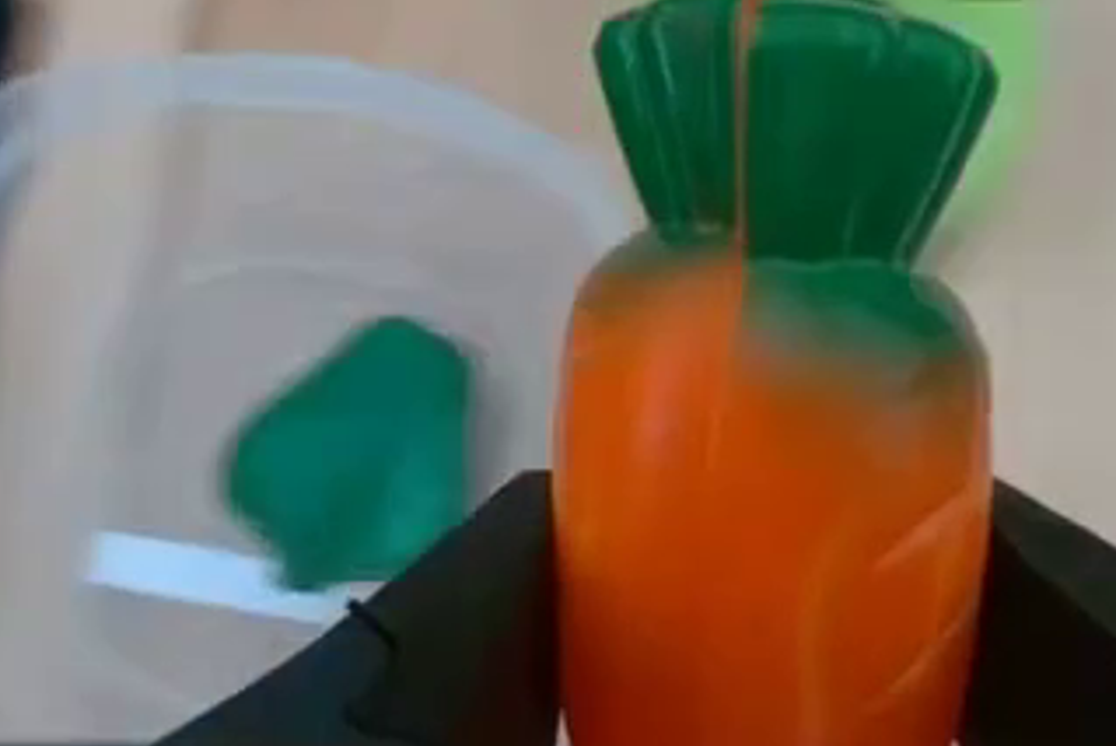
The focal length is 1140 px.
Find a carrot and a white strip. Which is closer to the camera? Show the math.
Carrot: pixel (774, 380), depth ≈ 7.7 cm
White strip: pixel (152, 565), depth ≈ 25.3 cm
Depths: 7.7 < 25.3
Answer: carrot
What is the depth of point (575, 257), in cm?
26.0
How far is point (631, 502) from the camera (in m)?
0.079
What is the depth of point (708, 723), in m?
0.078
